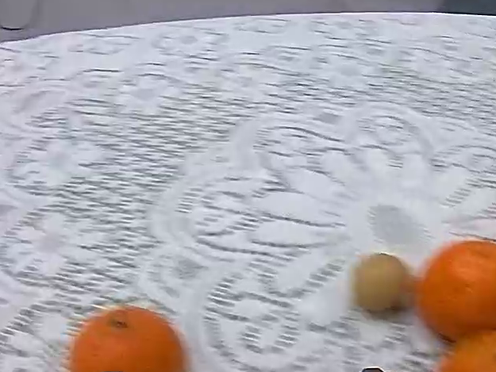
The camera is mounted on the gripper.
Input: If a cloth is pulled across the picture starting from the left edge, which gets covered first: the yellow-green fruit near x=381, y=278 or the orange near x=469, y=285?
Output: the yellow-green fruit
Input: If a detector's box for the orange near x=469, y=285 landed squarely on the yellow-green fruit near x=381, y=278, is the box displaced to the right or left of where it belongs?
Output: left
